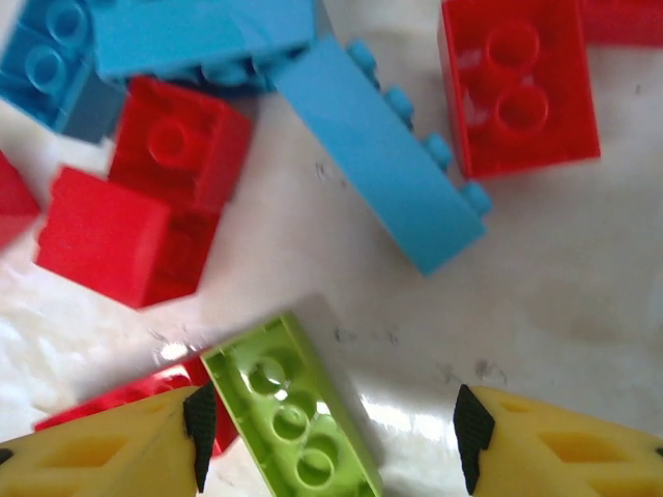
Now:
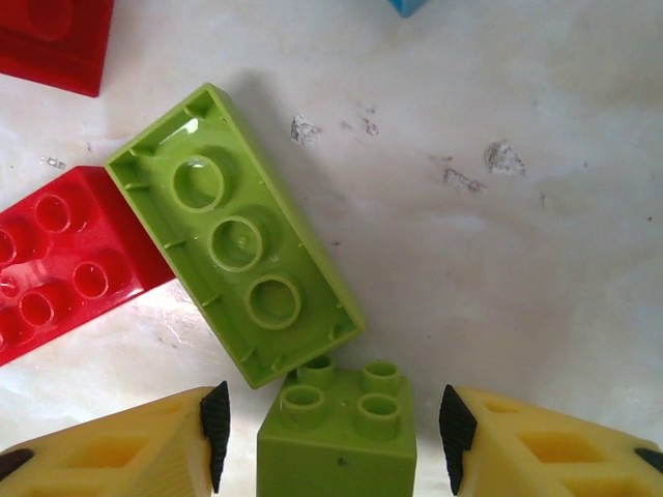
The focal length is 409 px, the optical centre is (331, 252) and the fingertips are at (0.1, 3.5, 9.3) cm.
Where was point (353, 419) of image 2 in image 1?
out of view
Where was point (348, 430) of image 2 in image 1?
out of view
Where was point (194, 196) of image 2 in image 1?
[262, 385]
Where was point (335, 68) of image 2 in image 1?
[371, 297]
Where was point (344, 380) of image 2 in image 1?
out of view
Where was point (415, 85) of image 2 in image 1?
[428, 314]
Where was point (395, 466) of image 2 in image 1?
out of view
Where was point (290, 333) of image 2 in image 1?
[325, 492]
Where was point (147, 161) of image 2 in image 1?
[232, 359]
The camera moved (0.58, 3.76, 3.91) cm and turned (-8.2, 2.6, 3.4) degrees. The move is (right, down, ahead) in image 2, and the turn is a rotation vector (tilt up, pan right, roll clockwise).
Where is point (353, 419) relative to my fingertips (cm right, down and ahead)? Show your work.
Match in image 1: out of view, so can't triangulate
Estimated depth ≈ 8.6 cm
Right of the camera = (x - centre x) * depth / focal length = (353 - 331) * 8.6 / 409 = 0.5 cm
Down from the camera = (y - centre y) * depth / focal length = (419 - 252) * 8.6 / 409 = 3.5 cm
From the fingertips = (right, down, depth) - fingertips = (0.5, 3.5, 8.6) - (0.1, 3.5, 9.3) = (0.4, 0.0, -0.7) cm
If I closed now, would that point be between the fingertips? yes
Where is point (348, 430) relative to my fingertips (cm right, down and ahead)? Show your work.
Match in image 1: out of view, so can't triangulate
Estimated depth ≈ 8.4 cm
Right of the camera = (x - centre x) * depth / focal length = (348 - 331) * 8.4 / 409 = 0.3 cm
Down from the camera = (y - centre y) * depth / focal length = (430 - 252) * 8.4 / 409 = 3.7 cm
From the fingertips = (right, down, depth) - fingertips = (0.3, 3.7, 8.4) - (0.1, 3.5, 9.3) = (0.2, 0.2, -0.9) cm
If I closed now, would that point be between the fingertips? yes
